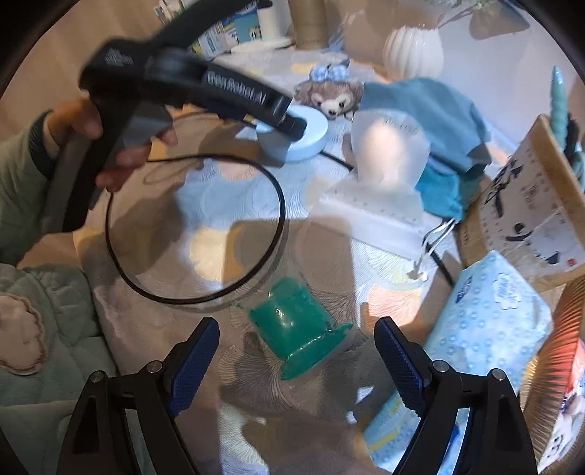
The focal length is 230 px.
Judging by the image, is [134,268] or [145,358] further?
[134,268]

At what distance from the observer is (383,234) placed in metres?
0.147

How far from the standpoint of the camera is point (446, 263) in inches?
5.62

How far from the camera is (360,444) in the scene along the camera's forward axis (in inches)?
4.33

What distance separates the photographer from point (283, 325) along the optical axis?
0.404 ft

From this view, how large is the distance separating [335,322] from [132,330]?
17.6cm

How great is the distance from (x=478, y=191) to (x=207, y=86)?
176 millimetres

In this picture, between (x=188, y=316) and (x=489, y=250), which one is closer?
(x=489, y=250)

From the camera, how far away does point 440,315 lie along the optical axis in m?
0.125

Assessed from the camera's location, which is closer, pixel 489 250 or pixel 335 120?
pixel 489 250

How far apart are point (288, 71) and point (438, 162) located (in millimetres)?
287

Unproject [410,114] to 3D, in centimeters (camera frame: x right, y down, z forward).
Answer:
(8.7, -10.9, 12.7)

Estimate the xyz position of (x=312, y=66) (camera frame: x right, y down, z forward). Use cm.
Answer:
(2.7, -30.5, 25.9)

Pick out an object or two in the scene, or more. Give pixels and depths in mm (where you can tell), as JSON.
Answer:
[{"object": "tissue pack", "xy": [486, 310], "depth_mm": 85}, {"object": "translucent white lamp", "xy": [387, 154], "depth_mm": 129}, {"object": "wooden calendar stand", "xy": [529, 204]}, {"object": "black cable", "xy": [282, 210]}]

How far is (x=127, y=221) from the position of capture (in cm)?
20.0

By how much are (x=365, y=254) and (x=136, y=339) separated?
0.672 feet

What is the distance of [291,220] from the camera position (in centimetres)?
17.1

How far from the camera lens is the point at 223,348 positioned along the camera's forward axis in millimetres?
145
